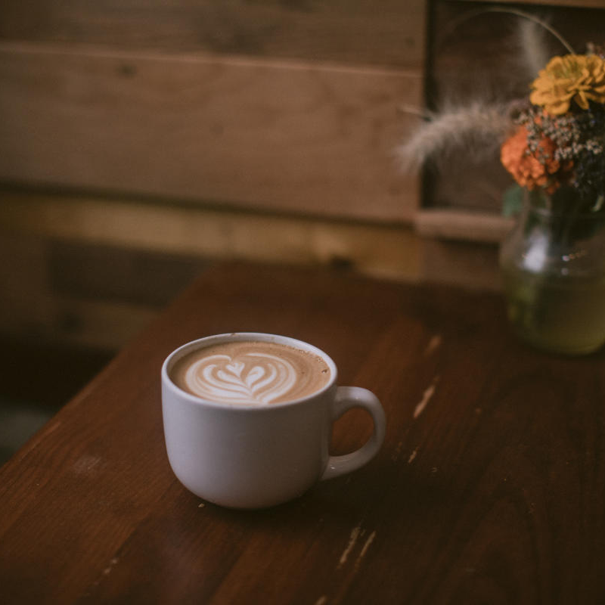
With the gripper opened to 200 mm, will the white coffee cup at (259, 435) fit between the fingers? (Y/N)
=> Y.
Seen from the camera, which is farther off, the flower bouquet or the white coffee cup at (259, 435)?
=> flower bouquet
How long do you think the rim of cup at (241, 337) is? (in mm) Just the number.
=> 108
